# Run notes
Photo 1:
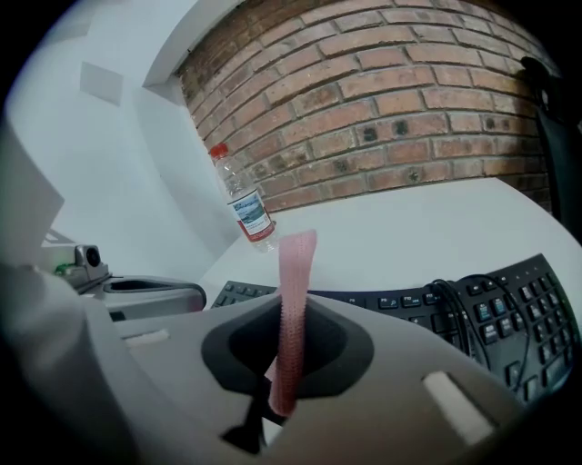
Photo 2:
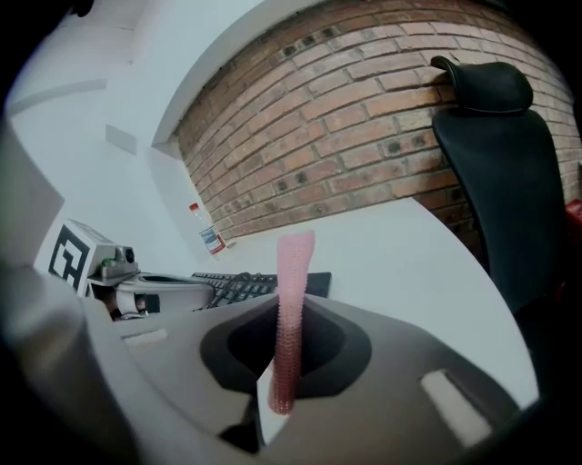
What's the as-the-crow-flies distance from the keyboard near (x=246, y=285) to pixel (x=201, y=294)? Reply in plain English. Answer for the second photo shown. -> The distance is about 0.103 m.
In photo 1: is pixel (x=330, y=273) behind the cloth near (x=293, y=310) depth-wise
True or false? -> true
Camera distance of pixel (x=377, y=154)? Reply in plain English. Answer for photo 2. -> It's about 0.317 m away.
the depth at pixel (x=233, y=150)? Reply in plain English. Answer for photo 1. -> It's roughly 0.402 m from the lens.
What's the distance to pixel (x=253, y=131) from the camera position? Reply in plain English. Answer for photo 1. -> I'd estimate 0.346 m.
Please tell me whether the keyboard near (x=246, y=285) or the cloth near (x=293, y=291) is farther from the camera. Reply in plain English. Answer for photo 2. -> That would be the keyboard.
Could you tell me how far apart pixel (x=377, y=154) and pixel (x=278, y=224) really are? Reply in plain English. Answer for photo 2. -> Around 0.420 m, point to point.
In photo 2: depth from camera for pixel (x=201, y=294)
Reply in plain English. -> 0.125 m.
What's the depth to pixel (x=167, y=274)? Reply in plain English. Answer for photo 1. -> Estimated at 0.321 m.
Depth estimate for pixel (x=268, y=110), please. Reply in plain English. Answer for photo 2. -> I'd estimate 0.365 m.
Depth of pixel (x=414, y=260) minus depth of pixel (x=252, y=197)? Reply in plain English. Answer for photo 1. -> Estimated -0.100 m.
